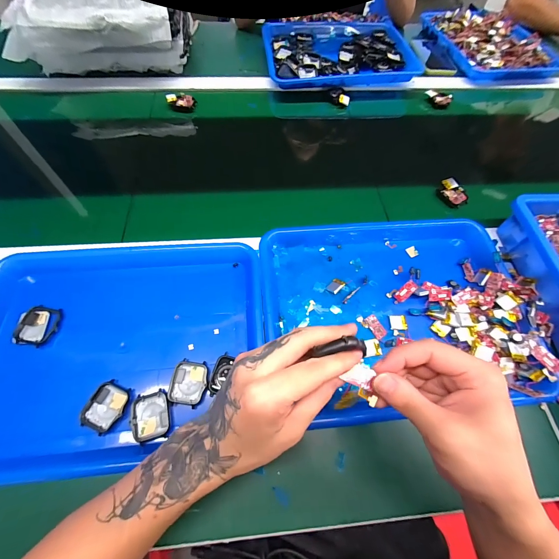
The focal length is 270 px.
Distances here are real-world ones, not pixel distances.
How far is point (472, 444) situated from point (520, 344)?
23.3cm

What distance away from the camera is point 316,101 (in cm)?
58.8

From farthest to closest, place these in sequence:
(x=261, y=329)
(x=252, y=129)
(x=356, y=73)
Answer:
1. (x=252, y=129)
2. (x=356, y=73)
3. (x=261, y=329)

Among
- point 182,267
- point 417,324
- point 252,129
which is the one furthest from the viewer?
point 252,129

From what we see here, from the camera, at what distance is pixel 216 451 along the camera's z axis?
0.19m

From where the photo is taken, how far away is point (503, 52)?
25.12 inches

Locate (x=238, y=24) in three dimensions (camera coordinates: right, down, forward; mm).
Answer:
(-107, -662, 709)

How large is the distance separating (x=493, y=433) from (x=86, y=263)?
0.49 meters

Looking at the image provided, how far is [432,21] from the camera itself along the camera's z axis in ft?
2.33

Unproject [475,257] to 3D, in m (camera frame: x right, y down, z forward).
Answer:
(0.282, -0.032, 0.394)

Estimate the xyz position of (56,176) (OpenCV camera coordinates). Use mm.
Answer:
(-606, -279, 744)

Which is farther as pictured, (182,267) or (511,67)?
(511,67)

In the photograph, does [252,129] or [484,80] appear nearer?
[484,80]

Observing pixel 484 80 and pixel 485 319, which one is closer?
pixel 485 319

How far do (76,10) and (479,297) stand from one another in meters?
0.80

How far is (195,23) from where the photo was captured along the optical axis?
704mm

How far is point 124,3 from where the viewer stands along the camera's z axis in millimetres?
501

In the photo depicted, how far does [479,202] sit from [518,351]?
101.8cm

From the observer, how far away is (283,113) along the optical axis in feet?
2.02

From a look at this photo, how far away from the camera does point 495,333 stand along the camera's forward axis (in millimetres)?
339

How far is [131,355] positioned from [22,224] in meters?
0.66

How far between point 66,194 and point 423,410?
97.8 cm

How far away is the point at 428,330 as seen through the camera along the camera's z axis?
1.160 ft
